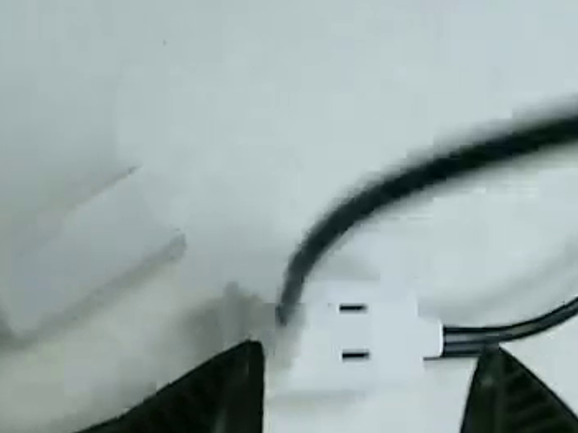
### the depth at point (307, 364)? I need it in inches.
6.9 inches

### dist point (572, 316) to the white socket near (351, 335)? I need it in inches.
2.9 inches

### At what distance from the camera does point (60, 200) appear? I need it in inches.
8.0 inches

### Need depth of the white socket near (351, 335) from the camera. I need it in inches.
7.1 inches

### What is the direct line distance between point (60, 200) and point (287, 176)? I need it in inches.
2.5 inches

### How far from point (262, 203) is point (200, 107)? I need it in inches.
1.3 inches

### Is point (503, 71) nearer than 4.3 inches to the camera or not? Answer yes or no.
no

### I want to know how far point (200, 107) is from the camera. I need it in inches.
8.5 inches

